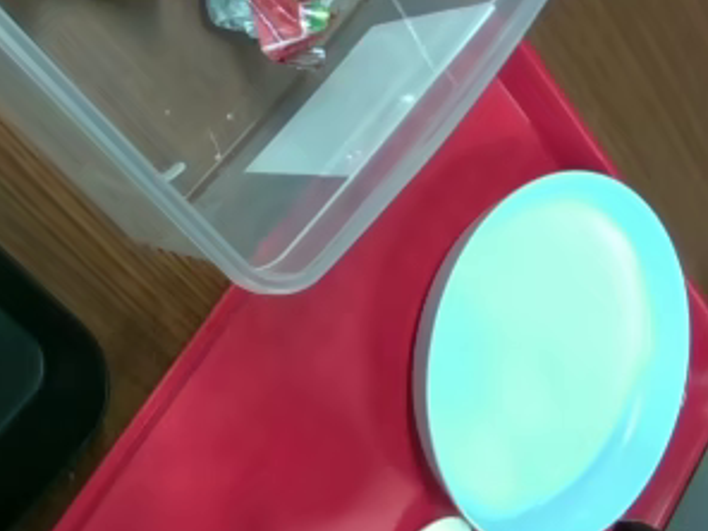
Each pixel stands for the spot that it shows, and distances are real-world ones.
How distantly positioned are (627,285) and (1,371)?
0.33 m

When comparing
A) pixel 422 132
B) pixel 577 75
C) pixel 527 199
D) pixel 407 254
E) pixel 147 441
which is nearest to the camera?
pixel 422 132

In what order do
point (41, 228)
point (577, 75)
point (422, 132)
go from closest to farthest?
point (422, 132) → point (41, 228) → point (577, 75)

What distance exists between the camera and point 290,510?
324 mm

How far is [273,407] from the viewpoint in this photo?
0.32 meters

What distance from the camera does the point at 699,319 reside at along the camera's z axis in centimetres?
47.1

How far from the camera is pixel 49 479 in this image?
0.742 feet

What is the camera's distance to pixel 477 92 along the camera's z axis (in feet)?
0.80

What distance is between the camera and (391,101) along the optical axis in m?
0.25

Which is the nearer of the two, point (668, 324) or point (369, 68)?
point (369, 68)

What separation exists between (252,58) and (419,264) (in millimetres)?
119

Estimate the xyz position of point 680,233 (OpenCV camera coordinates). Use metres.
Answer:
(0.185, -0.018, 0.480)

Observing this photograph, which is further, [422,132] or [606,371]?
[606,371]

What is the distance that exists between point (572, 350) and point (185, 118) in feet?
0.79

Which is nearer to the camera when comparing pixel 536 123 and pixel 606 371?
pixel 536 123

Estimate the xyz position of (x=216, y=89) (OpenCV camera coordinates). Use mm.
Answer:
(-54, -68, 297)

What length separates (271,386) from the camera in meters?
0.32

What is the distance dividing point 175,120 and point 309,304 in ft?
0.31

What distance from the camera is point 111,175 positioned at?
0.20 meters

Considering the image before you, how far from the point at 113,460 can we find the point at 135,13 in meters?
0.16

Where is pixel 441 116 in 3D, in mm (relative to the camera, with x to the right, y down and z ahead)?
(24, -44, 236)

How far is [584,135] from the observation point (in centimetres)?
39.8
